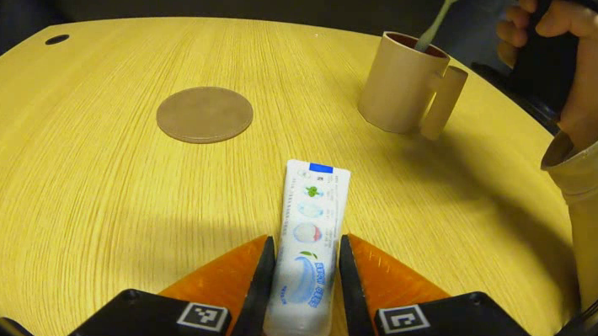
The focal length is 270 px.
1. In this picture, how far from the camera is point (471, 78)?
I'd estimate 19.4 in.
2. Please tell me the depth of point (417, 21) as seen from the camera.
Approximately 20.9 in.
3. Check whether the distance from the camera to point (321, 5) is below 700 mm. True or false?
true
